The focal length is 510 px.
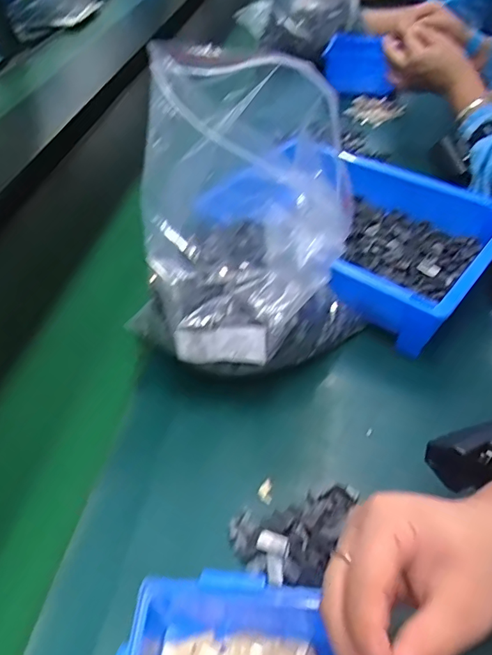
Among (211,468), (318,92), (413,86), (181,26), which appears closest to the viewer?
(318,92)

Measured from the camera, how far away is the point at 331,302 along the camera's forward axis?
1.637 feet

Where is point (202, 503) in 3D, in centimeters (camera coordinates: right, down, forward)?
(-3.4, 13.9, 40.2)

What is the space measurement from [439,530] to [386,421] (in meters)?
0.22

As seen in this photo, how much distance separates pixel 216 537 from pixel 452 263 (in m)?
0.38

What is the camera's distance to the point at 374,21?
3.246 ft

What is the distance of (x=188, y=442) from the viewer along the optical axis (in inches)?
17.46

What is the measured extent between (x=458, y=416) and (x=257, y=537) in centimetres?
21.1

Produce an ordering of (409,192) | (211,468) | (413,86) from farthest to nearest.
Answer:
(413,86) → (409,192) → (211,468)

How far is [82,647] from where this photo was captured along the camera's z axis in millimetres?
339

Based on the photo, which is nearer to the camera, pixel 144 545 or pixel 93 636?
pixel 93 636

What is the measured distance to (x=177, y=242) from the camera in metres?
0.38

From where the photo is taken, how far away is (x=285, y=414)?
18.09 inches

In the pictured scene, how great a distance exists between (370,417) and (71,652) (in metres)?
0.29

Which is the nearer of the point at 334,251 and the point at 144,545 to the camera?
the point at 144,545

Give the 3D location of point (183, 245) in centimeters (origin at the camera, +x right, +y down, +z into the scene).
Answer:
(-4.7, -6.2, 38.2)

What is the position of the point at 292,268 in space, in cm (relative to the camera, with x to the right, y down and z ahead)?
(3.8, -4.8, 41.3)

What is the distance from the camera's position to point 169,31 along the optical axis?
229.8 cm

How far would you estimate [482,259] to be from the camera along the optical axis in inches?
20.37

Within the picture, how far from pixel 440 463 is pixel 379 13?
944mm

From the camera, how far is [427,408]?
458 millimetres

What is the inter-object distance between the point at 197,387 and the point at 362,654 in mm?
293

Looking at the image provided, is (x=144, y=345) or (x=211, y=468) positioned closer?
(x=211, y=468)
